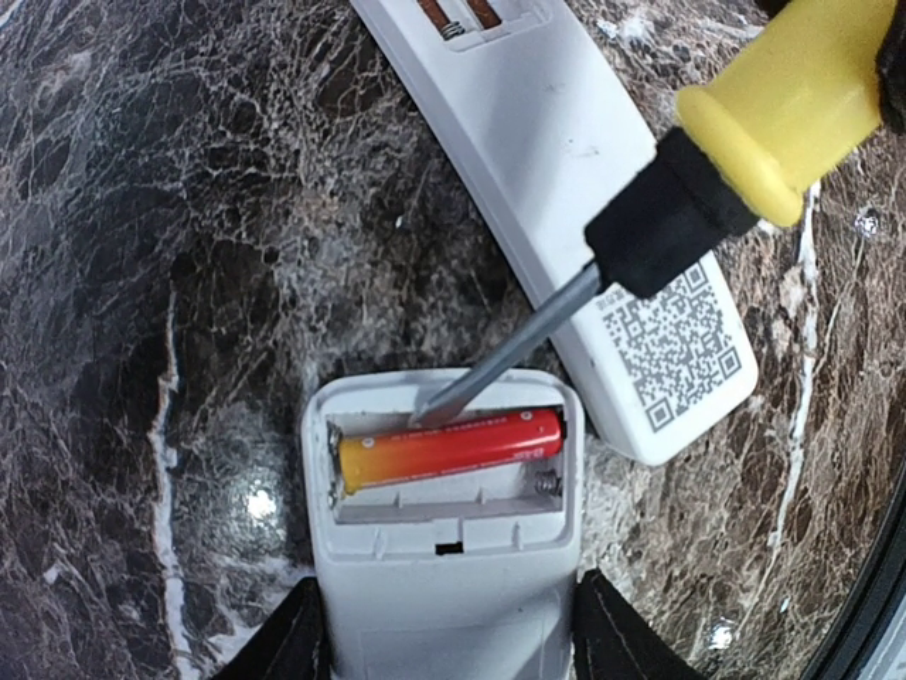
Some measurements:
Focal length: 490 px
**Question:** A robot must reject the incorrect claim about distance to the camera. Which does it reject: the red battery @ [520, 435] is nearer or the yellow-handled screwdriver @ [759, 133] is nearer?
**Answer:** the red battery is nearer

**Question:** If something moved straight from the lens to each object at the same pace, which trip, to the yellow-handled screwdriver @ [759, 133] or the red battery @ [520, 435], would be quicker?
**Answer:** the yellow-handled screwdriver

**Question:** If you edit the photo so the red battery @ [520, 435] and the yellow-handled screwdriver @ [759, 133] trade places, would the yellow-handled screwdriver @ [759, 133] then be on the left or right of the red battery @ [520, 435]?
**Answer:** left

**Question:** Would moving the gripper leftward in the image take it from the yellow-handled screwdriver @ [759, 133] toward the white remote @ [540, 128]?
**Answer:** yes

